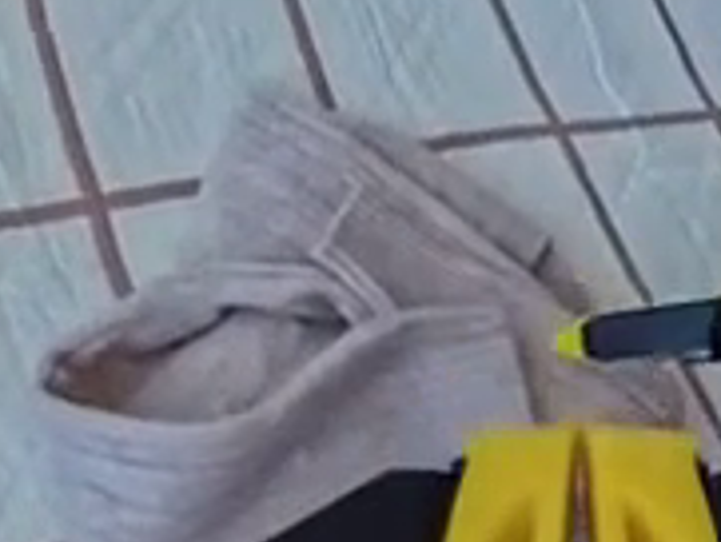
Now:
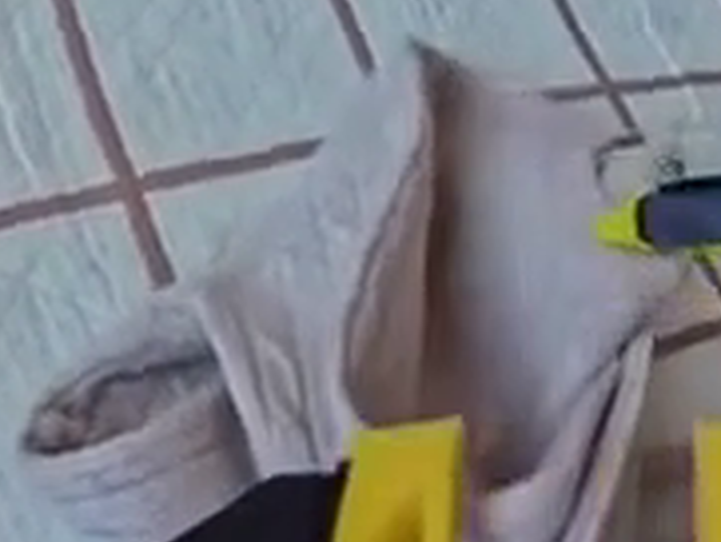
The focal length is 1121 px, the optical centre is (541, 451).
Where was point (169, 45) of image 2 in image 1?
[139, 73]
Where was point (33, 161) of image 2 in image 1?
[8, 175]
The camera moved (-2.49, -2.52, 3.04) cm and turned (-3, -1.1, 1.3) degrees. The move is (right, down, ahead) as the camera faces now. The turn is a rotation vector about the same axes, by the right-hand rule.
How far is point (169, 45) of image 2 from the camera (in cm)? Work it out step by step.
Match in image 1: (139, 73)
Lens distortion: too large to triangulate
Depth ≈ 57.9 cm
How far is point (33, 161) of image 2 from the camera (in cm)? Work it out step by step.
Match in image 1: (8, 175)
Lens distortion: too large to triangulate
Depth ≈ 51.5 cm
